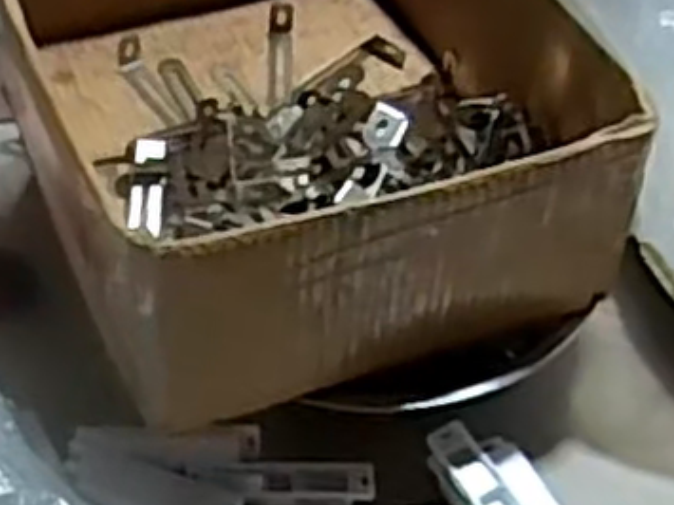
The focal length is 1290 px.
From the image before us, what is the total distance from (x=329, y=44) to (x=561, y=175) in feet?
0.826

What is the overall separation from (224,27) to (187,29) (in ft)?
0.077

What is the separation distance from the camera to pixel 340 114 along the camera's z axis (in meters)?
0.672

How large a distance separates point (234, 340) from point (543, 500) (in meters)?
0.188

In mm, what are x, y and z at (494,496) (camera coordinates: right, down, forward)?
(76, 119, 635)

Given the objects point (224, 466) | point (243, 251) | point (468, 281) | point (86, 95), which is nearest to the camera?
point (243, 251)

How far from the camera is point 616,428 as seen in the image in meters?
0.694

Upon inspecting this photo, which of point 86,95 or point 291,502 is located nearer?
point 291,502

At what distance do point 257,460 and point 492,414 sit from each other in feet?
0.425

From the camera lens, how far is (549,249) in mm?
593

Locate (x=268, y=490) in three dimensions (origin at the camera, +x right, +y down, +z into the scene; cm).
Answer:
(-3.4, 11.9, 64.3)

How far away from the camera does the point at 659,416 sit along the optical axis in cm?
69.7

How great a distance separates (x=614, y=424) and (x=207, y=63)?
1.024ft

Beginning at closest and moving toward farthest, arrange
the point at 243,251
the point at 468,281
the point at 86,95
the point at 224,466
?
the point at 243,251 < the point at 468,281 < the point at 224,466 < the point at 86,95

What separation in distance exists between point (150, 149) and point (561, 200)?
0.229 metres

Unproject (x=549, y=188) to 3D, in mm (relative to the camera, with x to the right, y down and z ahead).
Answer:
(91, -27, 564)

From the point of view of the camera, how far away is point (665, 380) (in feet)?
2.315

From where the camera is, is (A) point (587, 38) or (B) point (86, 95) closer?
(A) point (587, 38)

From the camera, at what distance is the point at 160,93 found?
0.749m

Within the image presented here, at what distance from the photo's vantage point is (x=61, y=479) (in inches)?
24.51

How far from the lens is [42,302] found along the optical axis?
749 mm

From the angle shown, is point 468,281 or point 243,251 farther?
point 468,281

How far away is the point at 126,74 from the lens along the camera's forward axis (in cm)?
74.7
